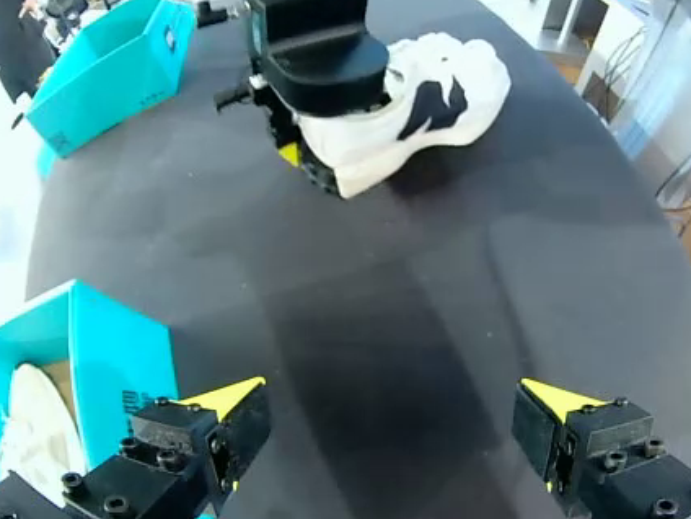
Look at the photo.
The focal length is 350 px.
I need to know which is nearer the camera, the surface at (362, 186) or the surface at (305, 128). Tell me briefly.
The surface at (305, 128), I think.
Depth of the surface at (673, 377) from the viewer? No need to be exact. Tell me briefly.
The camera is 0.24 metres from the surface at (673, 377).
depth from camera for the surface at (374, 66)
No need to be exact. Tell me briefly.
Maybe 0.18 metres.
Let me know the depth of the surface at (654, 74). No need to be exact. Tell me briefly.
That's 0.43 metres.
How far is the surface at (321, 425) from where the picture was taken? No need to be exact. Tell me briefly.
0.28 metres.
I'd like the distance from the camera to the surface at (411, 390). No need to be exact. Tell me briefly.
That's 0.29 metres.
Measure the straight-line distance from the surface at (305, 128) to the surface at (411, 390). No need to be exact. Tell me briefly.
The distance is about 0.25 metres.
